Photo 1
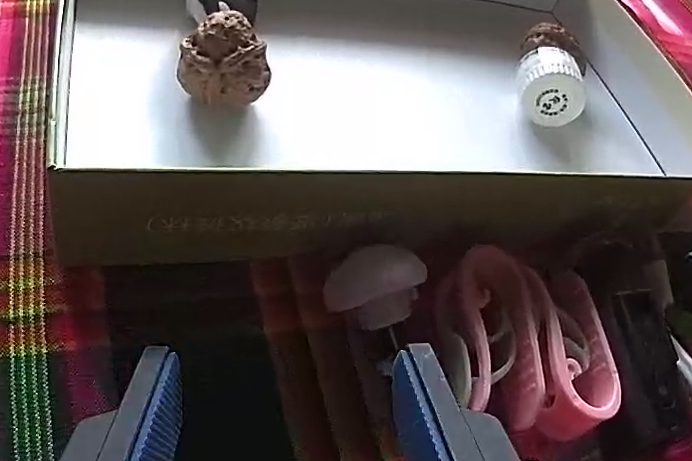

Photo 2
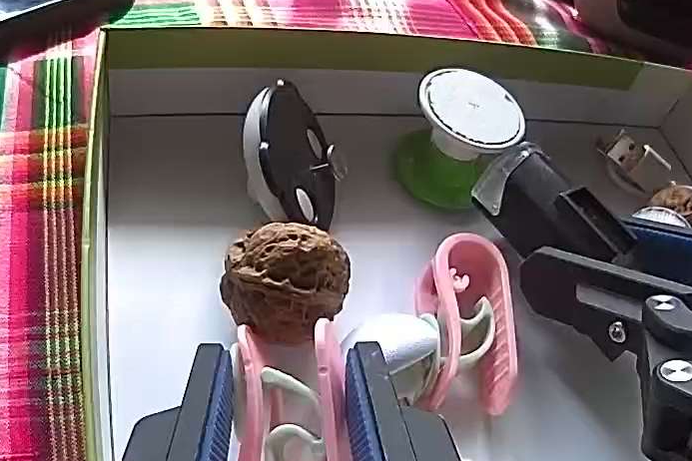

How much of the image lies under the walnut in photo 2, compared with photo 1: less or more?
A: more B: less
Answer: B
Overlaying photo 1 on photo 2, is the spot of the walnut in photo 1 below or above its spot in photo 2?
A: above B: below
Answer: A
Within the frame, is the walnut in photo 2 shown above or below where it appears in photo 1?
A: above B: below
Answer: B
